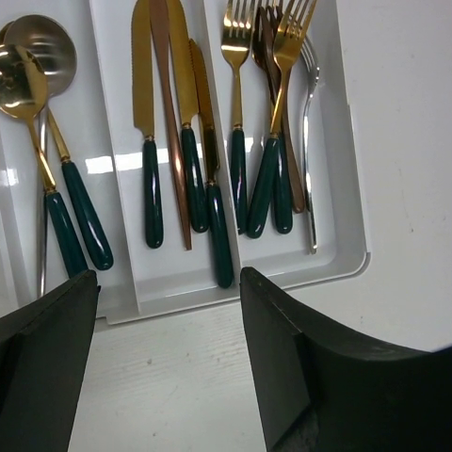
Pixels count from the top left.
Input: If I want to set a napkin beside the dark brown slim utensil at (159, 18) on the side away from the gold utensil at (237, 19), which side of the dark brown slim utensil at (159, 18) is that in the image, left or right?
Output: Left.
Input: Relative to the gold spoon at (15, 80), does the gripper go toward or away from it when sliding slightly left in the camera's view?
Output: Toward.
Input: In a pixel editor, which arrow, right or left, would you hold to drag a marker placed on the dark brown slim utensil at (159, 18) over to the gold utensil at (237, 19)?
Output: Right.
